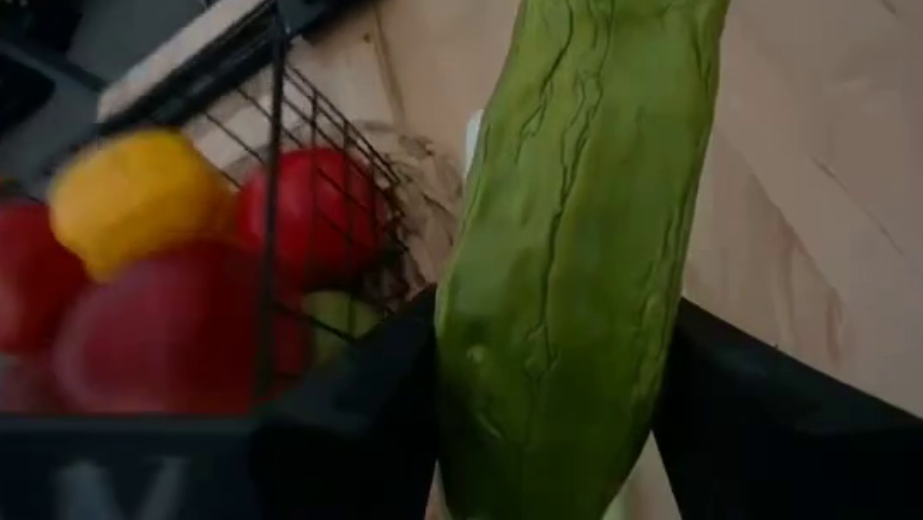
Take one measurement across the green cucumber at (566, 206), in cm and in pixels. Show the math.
Physical size: about 3.4 cm
Edge pixels: (466, 188), (690, 229)
Size in the image = sqrt((690 - 466)^2 + (229 - 188)^2) = 228 px
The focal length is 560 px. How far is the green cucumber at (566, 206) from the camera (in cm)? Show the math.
Depth = focal length * physical size / size in the image = 560 * 3.4 / 228 = 8.4 cm
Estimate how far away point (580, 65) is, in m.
0.080
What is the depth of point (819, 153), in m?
0.260
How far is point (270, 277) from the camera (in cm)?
20.2
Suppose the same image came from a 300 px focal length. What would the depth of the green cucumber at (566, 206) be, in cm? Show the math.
Depth = focal length * physical size / size in the image = 300 * 3.4 / 228 = 4.5 cm
